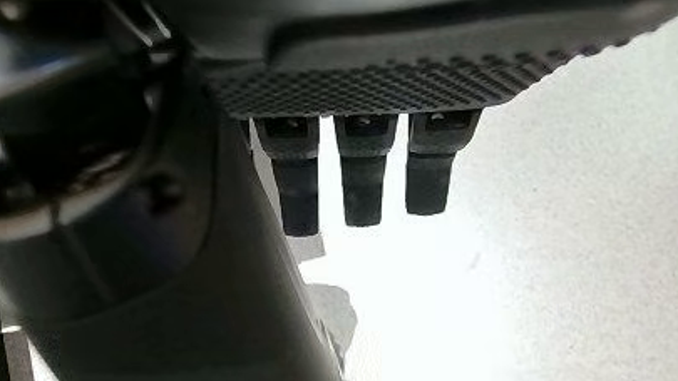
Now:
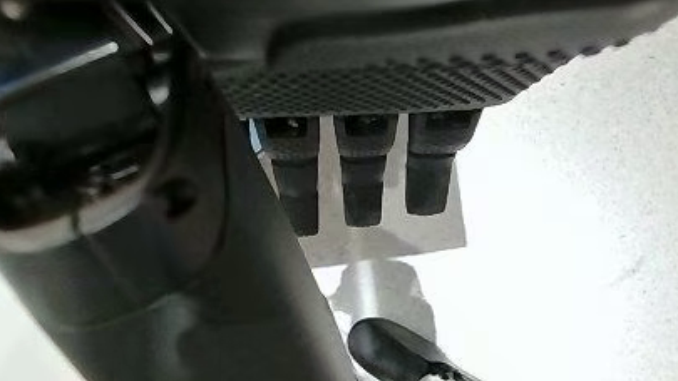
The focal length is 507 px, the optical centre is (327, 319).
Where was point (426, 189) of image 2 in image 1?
on the gripper
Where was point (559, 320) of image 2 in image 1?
[415, 315]
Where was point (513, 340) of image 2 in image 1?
[376, 338]
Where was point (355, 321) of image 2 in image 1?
hidden
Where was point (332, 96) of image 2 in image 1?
on the gripper
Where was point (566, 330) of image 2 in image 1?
[422, 324]
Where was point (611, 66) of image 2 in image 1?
hidden
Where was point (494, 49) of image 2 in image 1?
on the gripper
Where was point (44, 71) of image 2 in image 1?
on the gripper
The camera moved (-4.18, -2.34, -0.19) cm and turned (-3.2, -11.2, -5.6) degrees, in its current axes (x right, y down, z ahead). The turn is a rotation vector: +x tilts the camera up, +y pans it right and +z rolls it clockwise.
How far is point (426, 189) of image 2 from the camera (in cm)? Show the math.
Match in image 1: it moves with the camera, so can't triangulate
Depth by eye ≈ 17.1 cm
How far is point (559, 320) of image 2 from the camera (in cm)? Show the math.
Match in image 1: (415, 315)
Lens distortion: small
Corrected for the turn = (415, 315) rotated by (3.2, 11.2, 5.6) degrees = (524, 300)
Parallax in x = 524 − 559 = -35 px
Pixels from centre = 524 − 327 = 197 px
Depth = (focal length × move right − pixels from centre × move ahead) / parallax = (507 × (-4.18) − 197 × (-0.19)) / (-35) = (-2119.26 − (-37.43)) / (-35) = -2081.83 / (-35) = 59.5 cm
